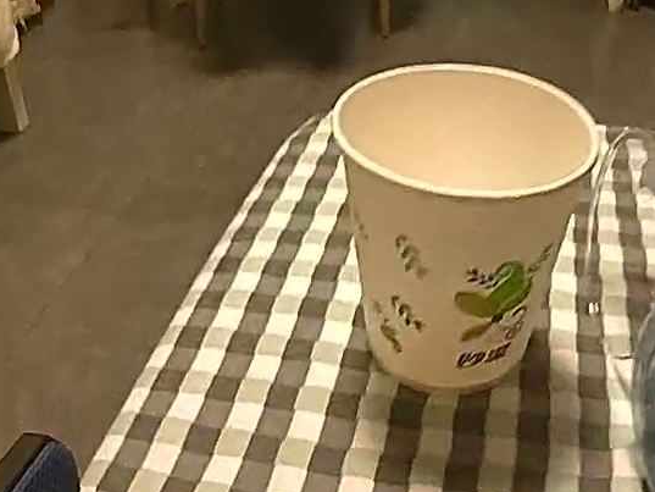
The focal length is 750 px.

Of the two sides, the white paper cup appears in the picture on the right.
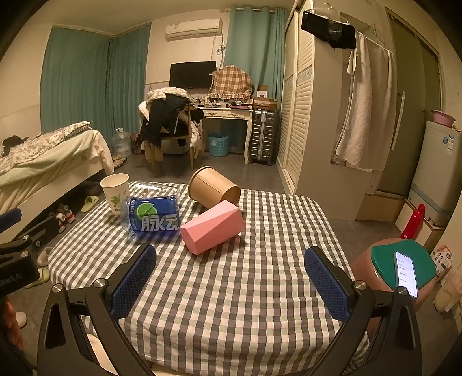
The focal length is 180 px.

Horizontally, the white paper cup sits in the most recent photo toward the left.
